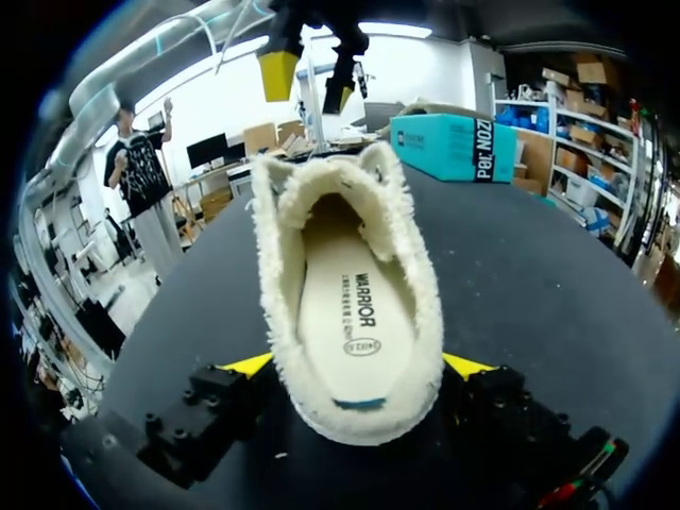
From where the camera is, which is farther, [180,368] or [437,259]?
[437,259]

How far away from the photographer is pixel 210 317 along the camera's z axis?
161 millimetres

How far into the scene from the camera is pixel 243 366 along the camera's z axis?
0.083 meters

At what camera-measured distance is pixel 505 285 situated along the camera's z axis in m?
0.157

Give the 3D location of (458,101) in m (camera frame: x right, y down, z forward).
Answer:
(1.790, -2.930, 2.677)

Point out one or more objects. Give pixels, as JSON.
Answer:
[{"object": "insole", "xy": [356, 320]}]

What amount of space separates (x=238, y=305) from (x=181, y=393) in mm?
91

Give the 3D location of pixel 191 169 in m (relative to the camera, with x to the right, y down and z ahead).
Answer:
(-2.203, -1.390, 2.186)

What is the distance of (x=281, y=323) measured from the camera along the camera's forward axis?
3.35 inches

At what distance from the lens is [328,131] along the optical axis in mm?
2626

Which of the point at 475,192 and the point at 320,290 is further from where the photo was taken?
the point at 475,192

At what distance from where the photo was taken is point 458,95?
260.6 centimetres

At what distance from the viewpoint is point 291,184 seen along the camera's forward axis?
0.324 feet

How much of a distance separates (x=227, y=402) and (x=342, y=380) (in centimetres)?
4.5

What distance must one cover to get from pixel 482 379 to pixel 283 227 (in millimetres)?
115

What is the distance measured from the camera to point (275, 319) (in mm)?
86

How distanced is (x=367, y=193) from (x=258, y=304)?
0.124 m

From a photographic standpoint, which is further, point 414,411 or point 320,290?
point 320,290
